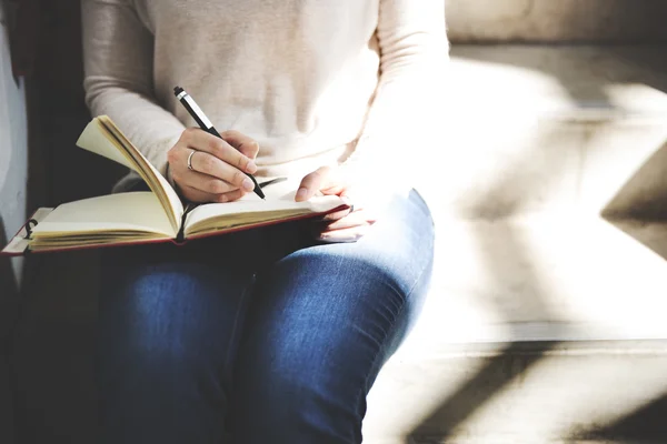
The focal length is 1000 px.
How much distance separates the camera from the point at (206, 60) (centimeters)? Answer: Around 109.6 centimeters.
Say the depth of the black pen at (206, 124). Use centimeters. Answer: Around 98.4 centimeters.
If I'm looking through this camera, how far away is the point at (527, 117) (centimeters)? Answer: Its depth is about 128.4 centimeters.
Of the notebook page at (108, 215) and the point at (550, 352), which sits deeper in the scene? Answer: The point at (550, 352).
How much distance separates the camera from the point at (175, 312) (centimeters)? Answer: That's 93.9 centimeters.
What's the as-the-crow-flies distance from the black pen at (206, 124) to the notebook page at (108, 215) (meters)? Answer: Best guess: 0.130 meters.
